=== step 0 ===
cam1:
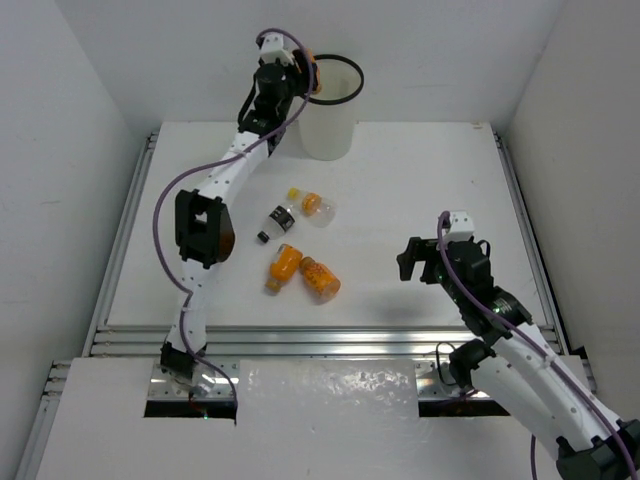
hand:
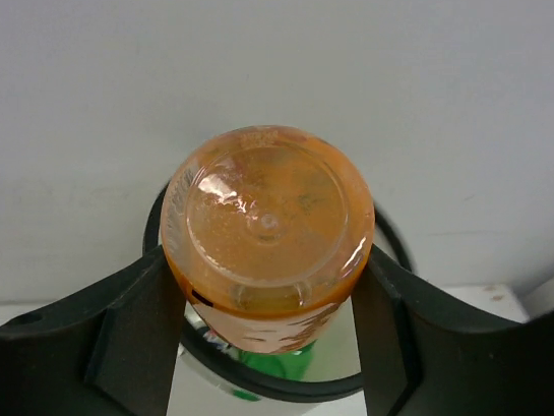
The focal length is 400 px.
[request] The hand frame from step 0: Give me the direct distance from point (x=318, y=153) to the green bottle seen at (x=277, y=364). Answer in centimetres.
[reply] Approx. 14.1 cm.
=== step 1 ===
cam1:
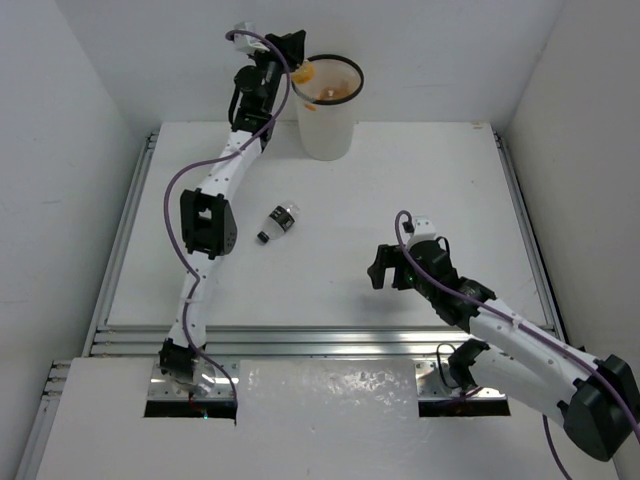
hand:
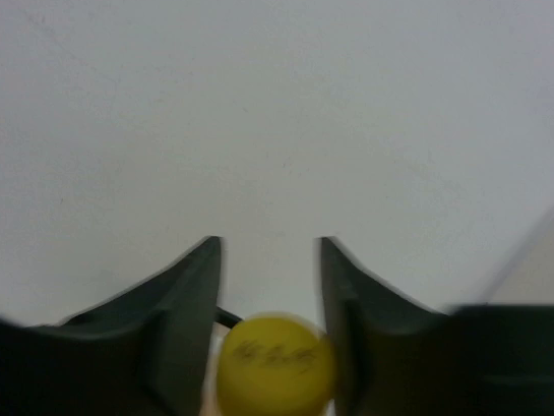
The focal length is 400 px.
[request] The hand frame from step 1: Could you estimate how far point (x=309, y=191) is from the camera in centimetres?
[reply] Approx. 33.7 cm.
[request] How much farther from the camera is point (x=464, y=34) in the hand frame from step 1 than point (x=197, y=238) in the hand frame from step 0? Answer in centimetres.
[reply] 21.5 cm.
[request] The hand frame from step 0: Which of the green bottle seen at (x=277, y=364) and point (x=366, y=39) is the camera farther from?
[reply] Point (x=366, y=39).
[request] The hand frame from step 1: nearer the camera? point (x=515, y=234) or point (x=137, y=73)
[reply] Point (x=137, y=73).
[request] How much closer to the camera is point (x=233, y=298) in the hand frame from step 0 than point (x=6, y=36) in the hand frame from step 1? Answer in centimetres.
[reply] 8.0 cm.
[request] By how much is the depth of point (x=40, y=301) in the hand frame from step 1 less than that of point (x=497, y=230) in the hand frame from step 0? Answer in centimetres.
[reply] 26.2 cm.
